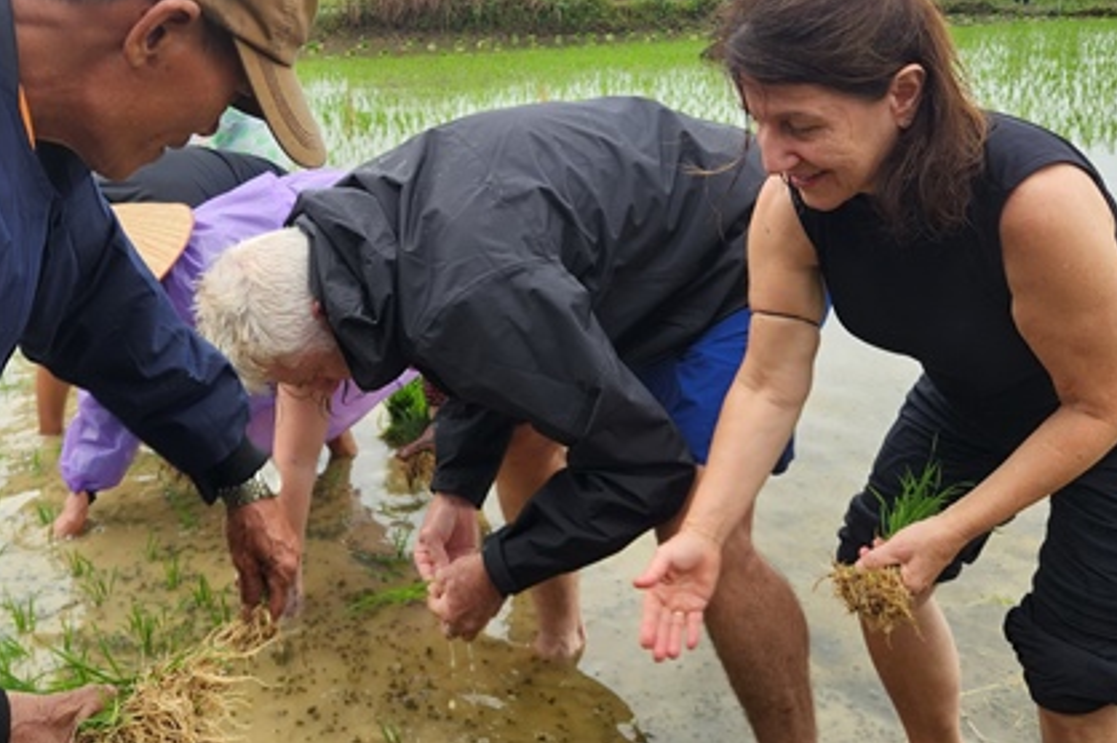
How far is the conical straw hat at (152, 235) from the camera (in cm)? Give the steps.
Opposite edges: (114, 215), (193, 215)
Real size ≈ 25.0 cm
Size in the image = 193 − 114 = 79 px
Focal length ≈ 1110 px
Distance = focal length × real size / size in the image = 1110 × 25.0 / 79 = 351.3 cm
